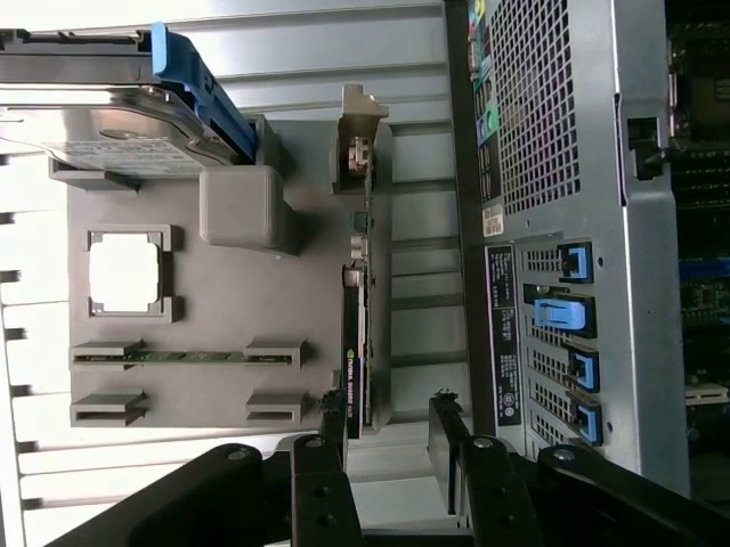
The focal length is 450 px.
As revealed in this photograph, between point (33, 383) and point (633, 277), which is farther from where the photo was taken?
point (33, 383)

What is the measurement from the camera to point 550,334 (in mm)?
251

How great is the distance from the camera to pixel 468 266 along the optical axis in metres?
0.29

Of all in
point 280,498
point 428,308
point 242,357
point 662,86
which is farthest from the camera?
point 428,308

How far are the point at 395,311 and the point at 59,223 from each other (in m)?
0.24

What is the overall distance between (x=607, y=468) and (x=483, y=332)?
204 mm

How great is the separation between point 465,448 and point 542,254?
0.591ft

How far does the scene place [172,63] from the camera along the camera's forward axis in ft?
0.48

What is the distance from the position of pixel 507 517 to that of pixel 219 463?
5.8 cm

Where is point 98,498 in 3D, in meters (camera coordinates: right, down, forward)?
(-0.189, 0.156, 0.316)

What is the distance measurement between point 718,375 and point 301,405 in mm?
276

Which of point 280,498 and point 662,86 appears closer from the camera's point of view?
point 280,498

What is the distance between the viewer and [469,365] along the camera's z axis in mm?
300

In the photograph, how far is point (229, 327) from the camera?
0.997ft

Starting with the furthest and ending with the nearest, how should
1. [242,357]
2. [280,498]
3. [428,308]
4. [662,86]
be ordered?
[428,308]
[242,357]
[662,86]
[280,498]

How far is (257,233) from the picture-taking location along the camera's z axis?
6.45 inches

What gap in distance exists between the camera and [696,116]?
288 mm

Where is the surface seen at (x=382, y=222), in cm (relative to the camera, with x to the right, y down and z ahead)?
(1.3, -3.8, 30.5)

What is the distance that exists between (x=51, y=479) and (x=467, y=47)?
411mm

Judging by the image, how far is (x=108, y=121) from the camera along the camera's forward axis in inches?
6.89

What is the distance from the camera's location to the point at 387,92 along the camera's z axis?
0.31 metres

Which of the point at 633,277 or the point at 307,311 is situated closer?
the point at 633,277

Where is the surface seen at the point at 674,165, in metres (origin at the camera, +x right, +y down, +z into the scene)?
(0.203, -0.074, 0.290)
